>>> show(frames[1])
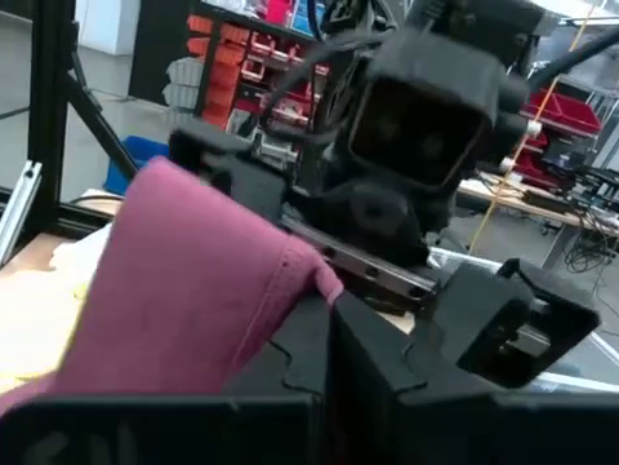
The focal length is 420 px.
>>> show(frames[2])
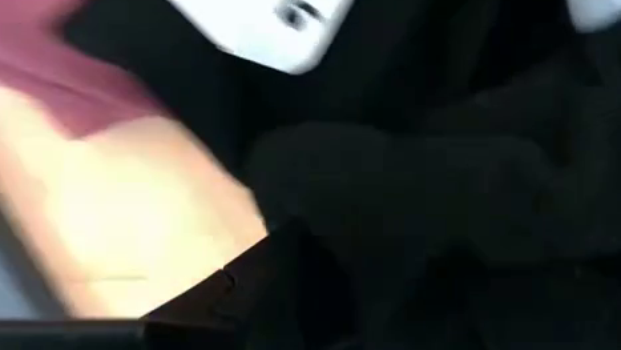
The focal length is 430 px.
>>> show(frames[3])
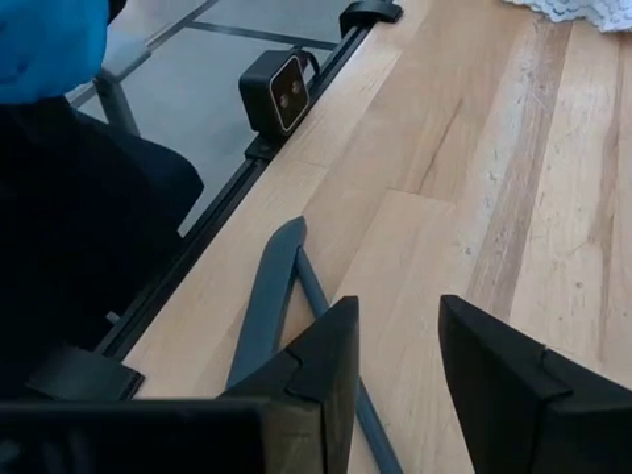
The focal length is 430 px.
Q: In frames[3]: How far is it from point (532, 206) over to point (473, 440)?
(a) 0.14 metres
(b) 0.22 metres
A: b
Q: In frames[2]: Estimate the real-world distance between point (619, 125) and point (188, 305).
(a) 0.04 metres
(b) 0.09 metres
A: b
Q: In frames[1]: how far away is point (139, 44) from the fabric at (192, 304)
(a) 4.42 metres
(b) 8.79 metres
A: a
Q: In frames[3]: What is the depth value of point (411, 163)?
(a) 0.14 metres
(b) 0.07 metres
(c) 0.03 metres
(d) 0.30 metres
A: d
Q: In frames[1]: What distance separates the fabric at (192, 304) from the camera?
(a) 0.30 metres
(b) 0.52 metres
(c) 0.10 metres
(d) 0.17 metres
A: c
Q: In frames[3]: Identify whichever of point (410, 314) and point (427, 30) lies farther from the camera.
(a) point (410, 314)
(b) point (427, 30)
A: b
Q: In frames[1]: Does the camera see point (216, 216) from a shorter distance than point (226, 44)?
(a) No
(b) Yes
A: b
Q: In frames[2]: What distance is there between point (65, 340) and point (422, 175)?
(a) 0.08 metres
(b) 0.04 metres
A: a
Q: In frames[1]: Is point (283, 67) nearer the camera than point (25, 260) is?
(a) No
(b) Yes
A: a
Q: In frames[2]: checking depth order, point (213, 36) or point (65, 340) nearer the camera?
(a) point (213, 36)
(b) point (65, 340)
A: b
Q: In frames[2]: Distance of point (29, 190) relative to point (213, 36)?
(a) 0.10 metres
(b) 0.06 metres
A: a
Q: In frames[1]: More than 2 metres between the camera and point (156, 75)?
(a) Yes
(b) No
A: a
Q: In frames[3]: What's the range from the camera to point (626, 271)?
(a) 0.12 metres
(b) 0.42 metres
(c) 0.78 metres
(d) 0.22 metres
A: d
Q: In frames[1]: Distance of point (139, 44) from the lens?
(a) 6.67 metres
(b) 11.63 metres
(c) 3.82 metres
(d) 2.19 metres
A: c
